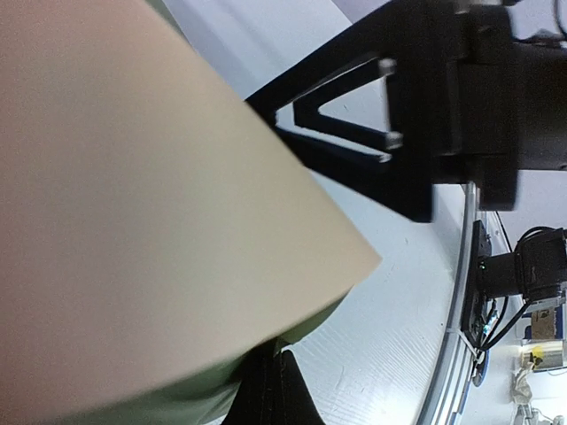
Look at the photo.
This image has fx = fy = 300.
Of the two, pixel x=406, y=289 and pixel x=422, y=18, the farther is pixel x=406, y=289.
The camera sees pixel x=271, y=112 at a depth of 4 inches.
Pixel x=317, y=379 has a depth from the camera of 7 inches.
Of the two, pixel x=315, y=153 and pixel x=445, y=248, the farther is pixel x=445, y=248.
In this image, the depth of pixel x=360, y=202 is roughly 10 inches.
